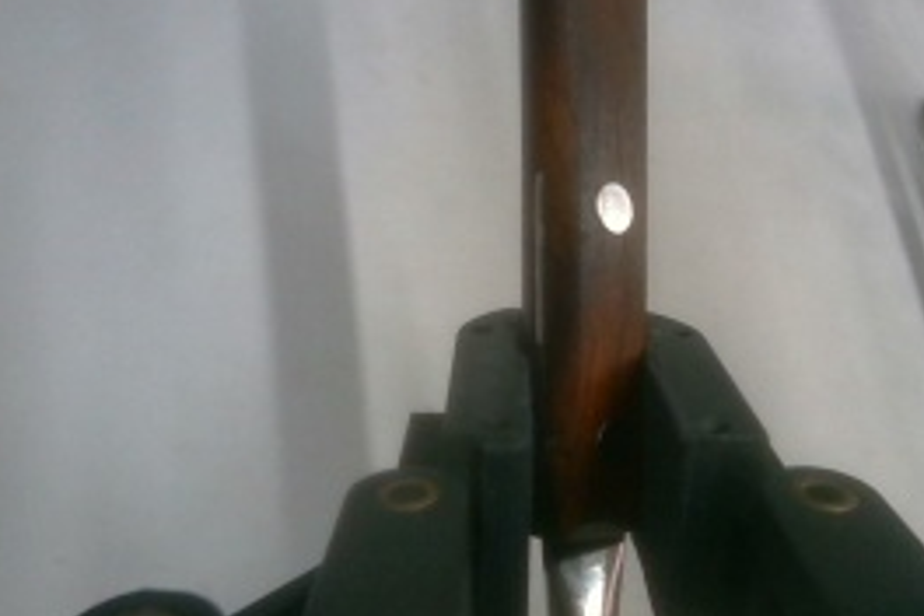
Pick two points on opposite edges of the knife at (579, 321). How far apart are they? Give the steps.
True size ≈ 1.3 cm
Edge pixels: (526, 322), (645, 321)
Apparent size = √((645 − 526)² + (322 − 321)²) = 119 px
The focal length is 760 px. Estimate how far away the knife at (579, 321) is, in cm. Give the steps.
Depth = focal length × true size ÷ apparent size = 760 × 1.3 ÷ 119 = 8.3 cm
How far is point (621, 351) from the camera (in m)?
0.081
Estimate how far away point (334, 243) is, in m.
0.151
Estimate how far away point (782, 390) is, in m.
0.178
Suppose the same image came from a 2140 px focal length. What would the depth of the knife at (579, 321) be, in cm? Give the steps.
Depth = focal length × true size ÷ apparent size = 2140 × 1.3 ÷ 119 = 23.4 cm
